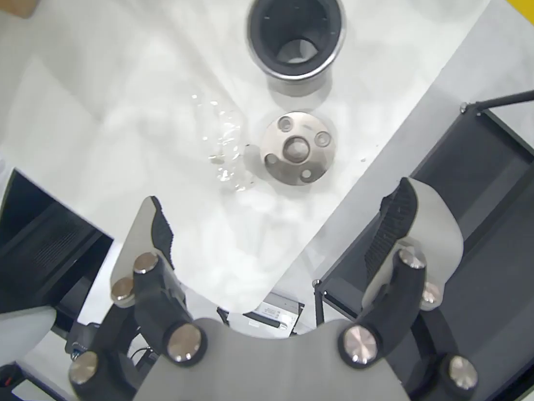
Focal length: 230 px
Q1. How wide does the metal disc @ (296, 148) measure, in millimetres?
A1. about 56mm

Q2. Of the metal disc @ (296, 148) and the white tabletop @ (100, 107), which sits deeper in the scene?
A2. the white tabletop

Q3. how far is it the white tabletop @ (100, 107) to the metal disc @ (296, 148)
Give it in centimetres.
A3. about 18.8cm

